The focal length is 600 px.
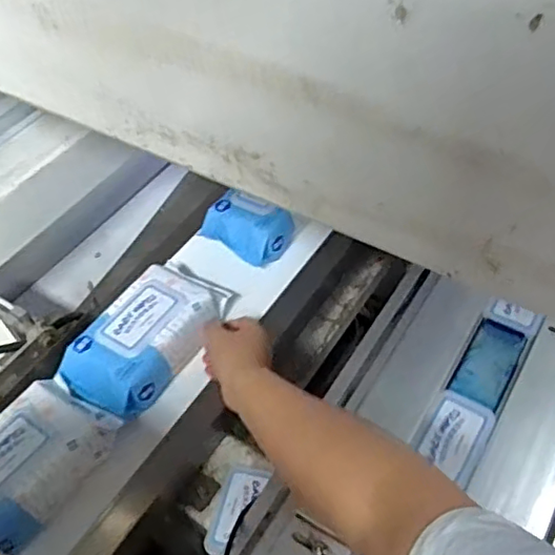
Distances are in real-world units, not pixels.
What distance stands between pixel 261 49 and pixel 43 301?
99.5cm

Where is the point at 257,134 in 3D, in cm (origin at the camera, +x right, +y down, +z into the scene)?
(-0.5, -3.7, 15.8)

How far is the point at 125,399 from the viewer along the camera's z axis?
62.6 cm

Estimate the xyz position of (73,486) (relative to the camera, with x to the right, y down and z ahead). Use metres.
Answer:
(-0.197, 0.202, 0.587)

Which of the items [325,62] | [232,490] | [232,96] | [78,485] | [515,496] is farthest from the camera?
[232,490]

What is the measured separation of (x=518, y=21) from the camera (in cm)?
9.9

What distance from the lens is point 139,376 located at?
2.080 feet

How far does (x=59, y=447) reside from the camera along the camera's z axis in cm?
57.9

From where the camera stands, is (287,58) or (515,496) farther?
(515,496)

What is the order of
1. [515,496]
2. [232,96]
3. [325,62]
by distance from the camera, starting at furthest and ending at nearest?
[515,496], [232,96], [325,62]

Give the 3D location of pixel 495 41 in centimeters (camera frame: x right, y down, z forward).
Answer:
(3.8, -4.1, 10.4)

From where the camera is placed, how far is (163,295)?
0.689m

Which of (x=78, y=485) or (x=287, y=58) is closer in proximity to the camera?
(x=287, y=58)

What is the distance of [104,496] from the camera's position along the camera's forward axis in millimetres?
605

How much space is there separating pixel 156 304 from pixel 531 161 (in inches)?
23.52

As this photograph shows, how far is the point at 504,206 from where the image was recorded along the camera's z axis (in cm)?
12.6

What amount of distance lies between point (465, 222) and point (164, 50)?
0.087 meters

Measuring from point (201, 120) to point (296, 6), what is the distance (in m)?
0.052

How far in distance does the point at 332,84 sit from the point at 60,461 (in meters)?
0.542

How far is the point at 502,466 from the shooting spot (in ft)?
1.744

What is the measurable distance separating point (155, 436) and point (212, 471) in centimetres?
8.7

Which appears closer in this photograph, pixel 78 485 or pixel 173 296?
pixel 78 485

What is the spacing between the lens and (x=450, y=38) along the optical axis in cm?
10.8
